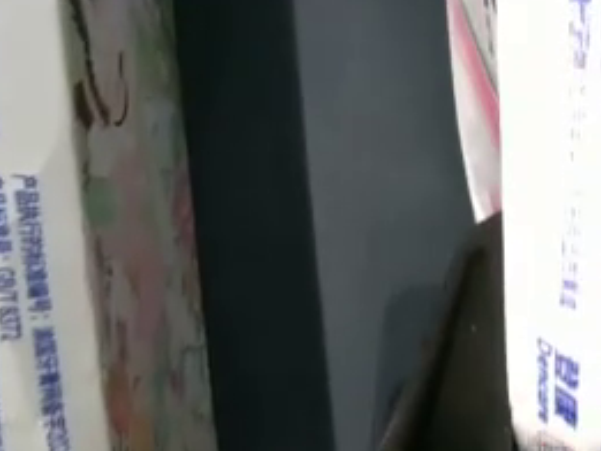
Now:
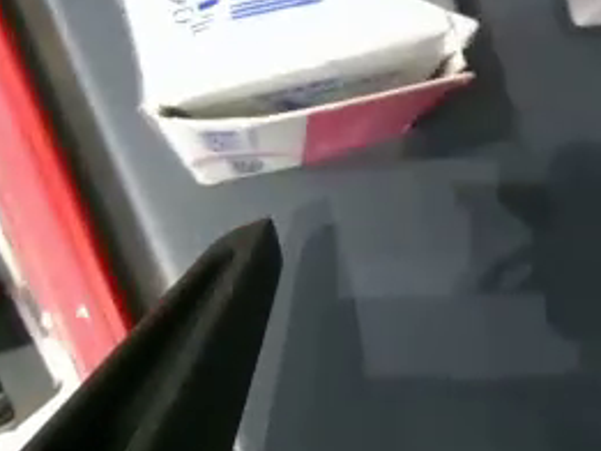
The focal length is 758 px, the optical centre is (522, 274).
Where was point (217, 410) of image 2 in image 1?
on the gripper
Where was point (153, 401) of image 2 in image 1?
on the gripper
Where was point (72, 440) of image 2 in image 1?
on the gripper
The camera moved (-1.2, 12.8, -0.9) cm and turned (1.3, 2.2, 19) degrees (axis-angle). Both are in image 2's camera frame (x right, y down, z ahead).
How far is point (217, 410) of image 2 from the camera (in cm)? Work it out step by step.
Match in image 1: it moves with the camera, so can't triangulate
Estimated depth ≈ 9.9 cm
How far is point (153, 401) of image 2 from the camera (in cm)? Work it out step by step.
Match in image 1: it moves with the camera, so can't triangulate
Estimated depth ≈ 8.8 cm
